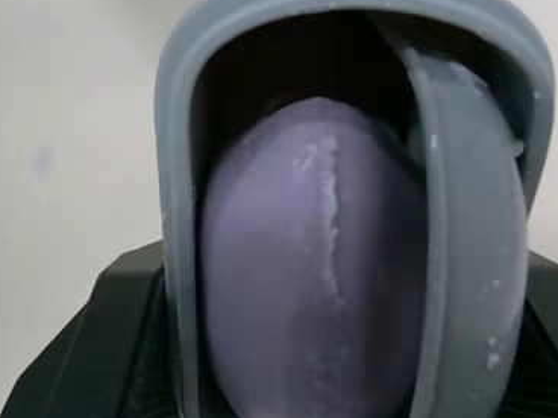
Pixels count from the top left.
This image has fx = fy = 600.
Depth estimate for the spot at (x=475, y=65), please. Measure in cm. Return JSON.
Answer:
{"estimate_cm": 6.4}
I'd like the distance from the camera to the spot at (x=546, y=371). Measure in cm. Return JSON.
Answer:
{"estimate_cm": 6.2}
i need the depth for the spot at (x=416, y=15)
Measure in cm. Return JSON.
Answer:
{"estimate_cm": 6.2}
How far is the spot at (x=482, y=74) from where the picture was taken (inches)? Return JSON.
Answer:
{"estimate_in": 2.5}
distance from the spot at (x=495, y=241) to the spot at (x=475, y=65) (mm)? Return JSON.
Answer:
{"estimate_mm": 19}
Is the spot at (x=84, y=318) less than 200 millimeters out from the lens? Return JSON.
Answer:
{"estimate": true}
